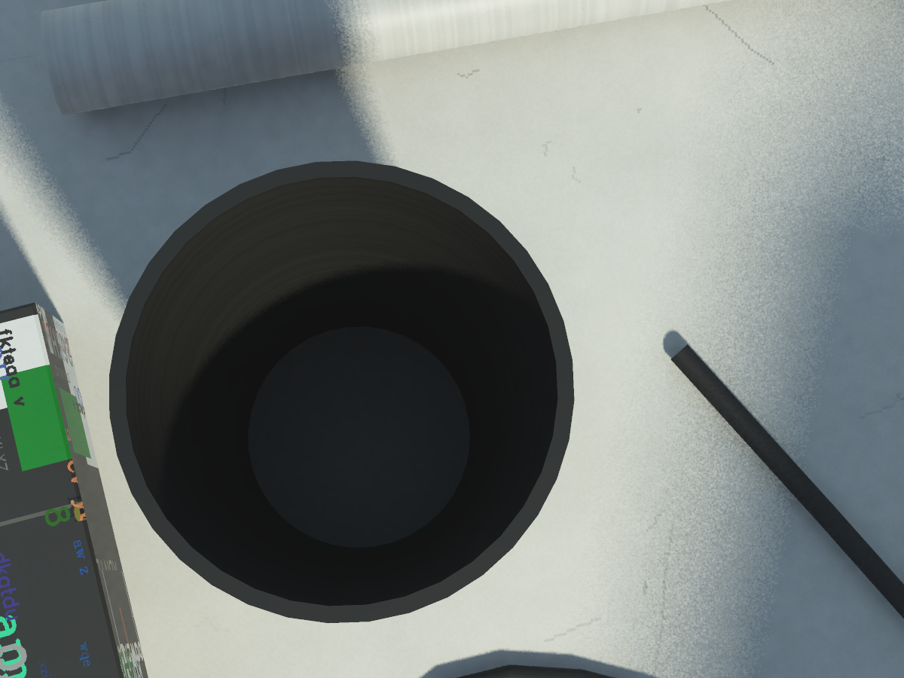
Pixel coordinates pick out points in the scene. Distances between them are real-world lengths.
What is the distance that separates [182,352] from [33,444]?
0.056m

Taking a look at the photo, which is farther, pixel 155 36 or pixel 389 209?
pixel 155 36

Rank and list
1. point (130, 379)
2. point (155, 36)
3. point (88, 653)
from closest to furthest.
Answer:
point (130, 379)
point (88, 653)
point (155, 36)

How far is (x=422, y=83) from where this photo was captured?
1.456 ft

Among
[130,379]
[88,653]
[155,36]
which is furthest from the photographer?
[155,36]

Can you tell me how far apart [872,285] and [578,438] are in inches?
3.19

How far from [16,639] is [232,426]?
0.066 metres

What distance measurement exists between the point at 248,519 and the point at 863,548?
0.478 feet

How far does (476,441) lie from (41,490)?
3.87 inches

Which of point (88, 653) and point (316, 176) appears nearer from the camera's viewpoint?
point (316, 176)

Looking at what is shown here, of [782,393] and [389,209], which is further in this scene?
[782,393]

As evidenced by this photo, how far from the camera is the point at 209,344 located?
37.4 centimetres

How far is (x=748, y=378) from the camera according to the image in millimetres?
436

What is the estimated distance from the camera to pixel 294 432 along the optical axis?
1.403 ft

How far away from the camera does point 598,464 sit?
0.432 meters

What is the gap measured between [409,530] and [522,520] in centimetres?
10.6

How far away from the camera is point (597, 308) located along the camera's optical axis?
17.21 inches

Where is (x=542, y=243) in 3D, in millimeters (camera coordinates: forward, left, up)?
(439, -22, 23)

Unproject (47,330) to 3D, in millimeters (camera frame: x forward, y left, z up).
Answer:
(407, 91, 2)

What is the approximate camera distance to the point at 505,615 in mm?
427

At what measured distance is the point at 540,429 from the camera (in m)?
0.337

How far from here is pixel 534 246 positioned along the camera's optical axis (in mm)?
439

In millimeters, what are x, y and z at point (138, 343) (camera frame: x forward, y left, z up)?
(329, 57, -1)
